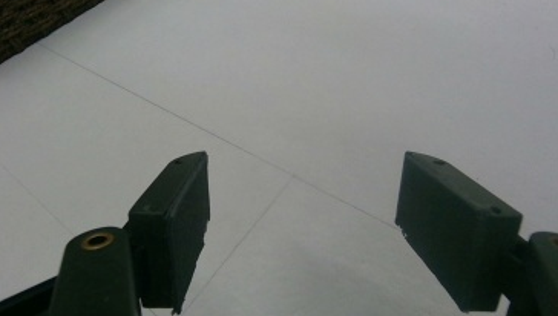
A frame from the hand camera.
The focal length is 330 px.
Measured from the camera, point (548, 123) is 180 mm away.
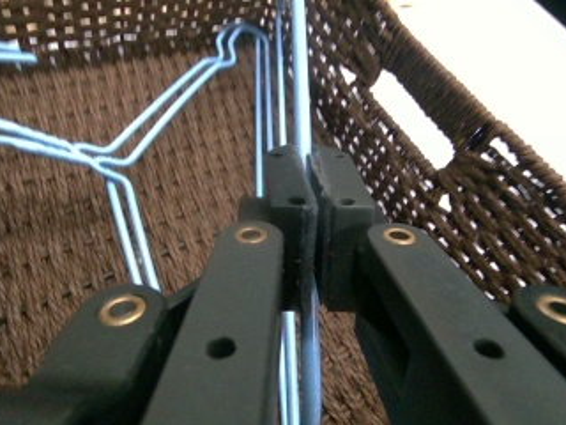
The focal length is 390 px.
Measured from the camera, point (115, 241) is 227 mm away.
